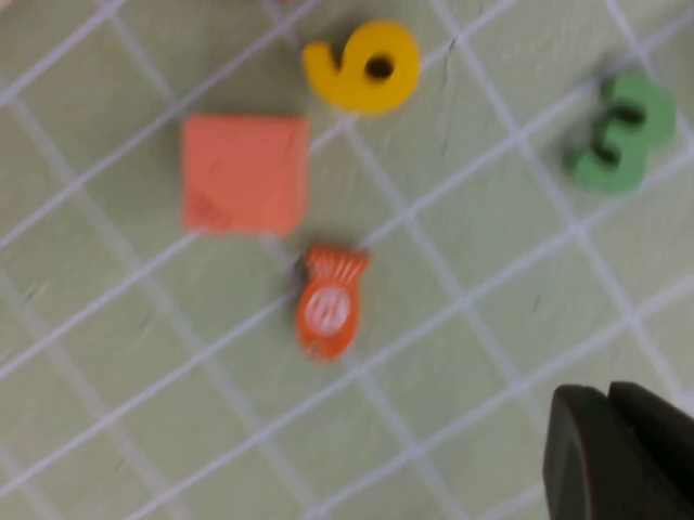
[request] What depth does the camera see the orange fish at pixel 330,299 at? Answer in a sentence.
[reply] The z-distance from the camera to the orange fish at pixel 330,299 is 24.2 cm.
[request] Give the depth of pixel 358,248 relative to the camera. Answer in a sentence.
[reply] The distance from the camera to pixel 358,248 comes out to 25.2 cm.
[request] Pixel 112,138 is how far from the camera? Tell me briefly.
[reply] Looking through the camera, pixel 112,138 is about 25.2 cm away.
[request] Pixel 296,465 — depth? Answer in a sentence.
[reply] Seen from the camera, pixel 296,465 lies at a depth of 26.9 cm.
[request] the depth at pixel 284,433? Answer in a sentence.
[reply] The distance from the camera to pixel 284,433 comes out to 26.7 cm.
[request] What is the depth value of pixel 66,180? Tell me briefly.
[reply] The distance from the camera to pixel 66,180 is 25.6 cm.
